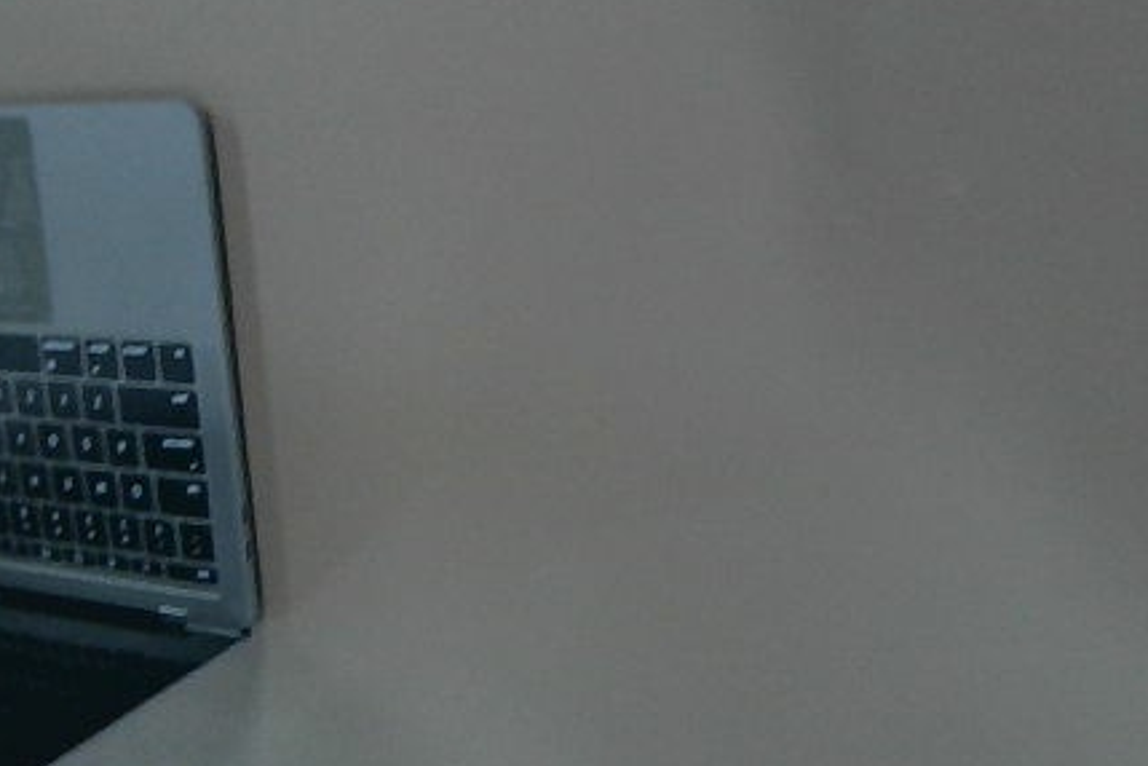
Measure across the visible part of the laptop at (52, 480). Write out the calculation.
True span ≈ 24.6 cm
Edges: (52, 105), (52, 759)
Apparent span = 759 − 105 = 654 px
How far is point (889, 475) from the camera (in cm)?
39.1
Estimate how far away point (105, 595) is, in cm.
52.2
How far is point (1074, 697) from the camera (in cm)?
38.2
